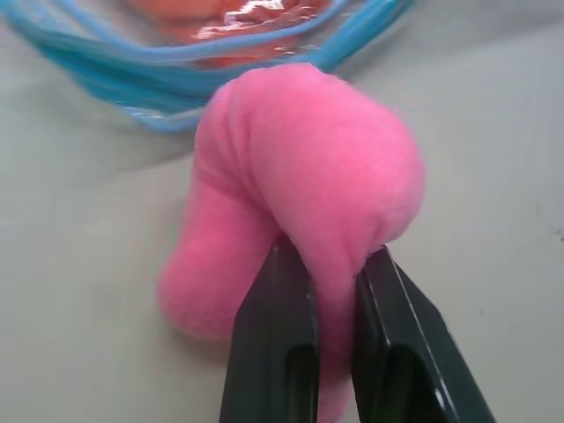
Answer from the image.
The depth of the point at (277, 186) is 74 millimetres.
The camera sees the point at (219, 288) at a depth of 92 millimetres.
The camera is separated from the point at (206, 328) by 94 millimetres.
As far as I can tell, the point at (275, 214) is 76 millimetres from the camera.
